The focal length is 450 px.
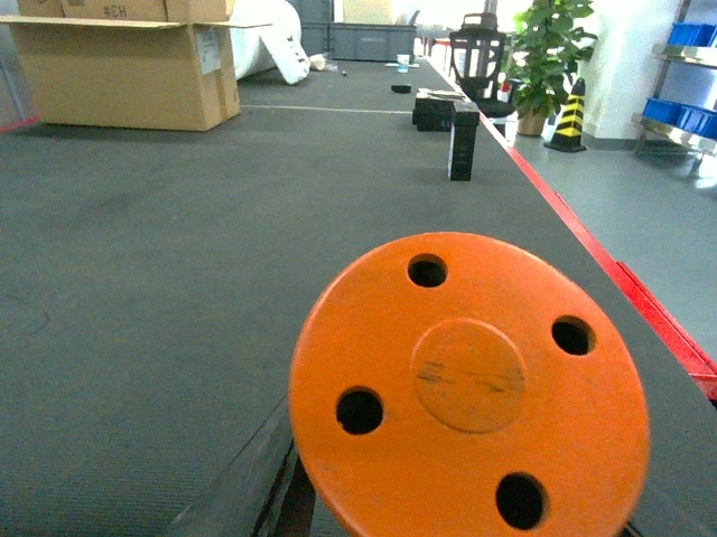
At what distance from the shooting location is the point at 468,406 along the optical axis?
7.1 centimetres

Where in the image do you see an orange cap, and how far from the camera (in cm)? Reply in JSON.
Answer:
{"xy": [471, 386], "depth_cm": 7.2}

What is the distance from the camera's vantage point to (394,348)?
0.07 m

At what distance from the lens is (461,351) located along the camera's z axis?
0.241 feet

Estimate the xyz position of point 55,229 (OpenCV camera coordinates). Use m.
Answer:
(-0.456, -0.073, 0.655)

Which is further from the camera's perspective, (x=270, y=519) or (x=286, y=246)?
(x=286, y=246)

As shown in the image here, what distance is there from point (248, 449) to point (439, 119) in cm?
124.2

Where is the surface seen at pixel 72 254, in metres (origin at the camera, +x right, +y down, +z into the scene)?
(-0.388, -0.033, 0.590)

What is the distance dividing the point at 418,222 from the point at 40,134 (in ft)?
3.30

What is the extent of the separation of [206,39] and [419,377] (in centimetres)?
127.5

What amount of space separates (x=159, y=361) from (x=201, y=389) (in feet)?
0.20

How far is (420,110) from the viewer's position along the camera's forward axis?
1.19m

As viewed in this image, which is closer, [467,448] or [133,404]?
[467,448]

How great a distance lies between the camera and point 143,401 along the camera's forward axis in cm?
37.6

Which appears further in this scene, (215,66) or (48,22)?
(215,66)

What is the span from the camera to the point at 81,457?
330mm

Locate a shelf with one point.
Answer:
[672, 131]

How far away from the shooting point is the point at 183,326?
46.3 centimetres

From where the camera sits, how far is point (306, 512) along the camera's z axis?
0.08 meters
